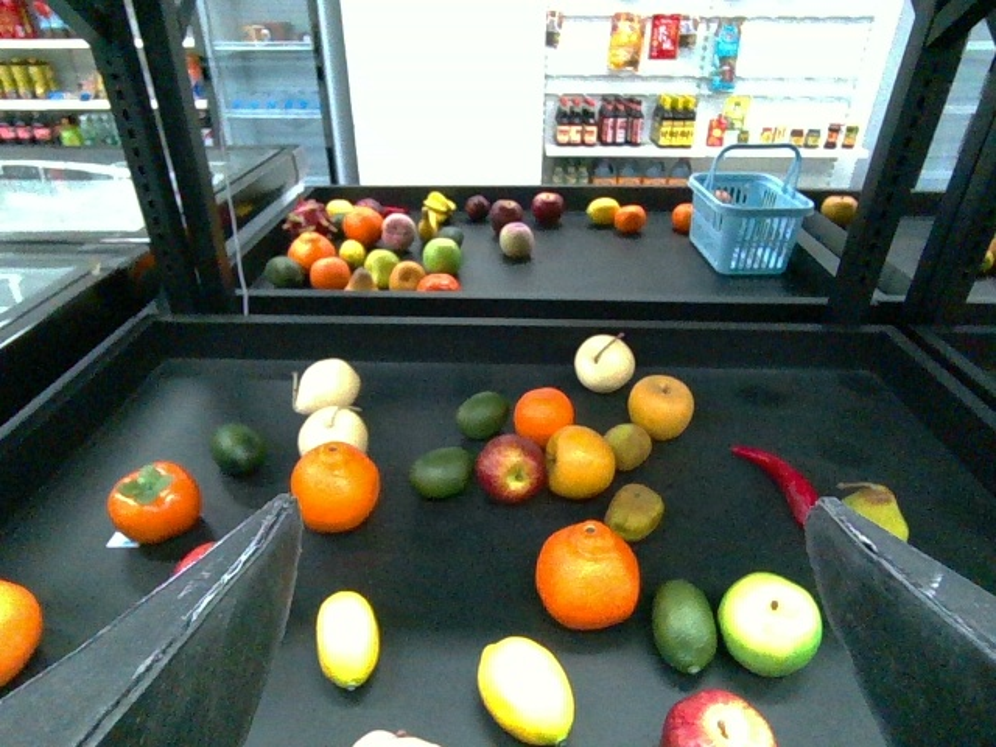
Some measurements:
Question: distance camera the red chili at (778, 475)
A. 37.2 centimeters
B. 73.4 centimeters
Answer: B

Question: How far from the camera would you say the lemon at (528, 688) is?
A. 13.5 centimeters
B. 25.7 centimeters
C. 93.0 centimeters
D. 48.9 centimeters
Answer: D

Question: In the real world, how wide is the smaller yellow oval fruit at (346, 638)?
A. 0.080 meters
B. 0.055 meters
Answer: B

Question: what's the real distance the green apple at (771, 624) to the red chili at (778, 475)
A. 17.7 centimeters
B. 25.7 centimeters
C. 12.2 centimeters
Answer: B

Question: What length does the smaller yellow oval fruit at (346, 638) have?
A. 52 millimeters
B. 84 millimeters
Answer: B

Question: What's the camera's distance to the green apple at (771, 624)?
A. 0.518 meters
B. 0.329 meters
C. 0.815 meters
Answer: A

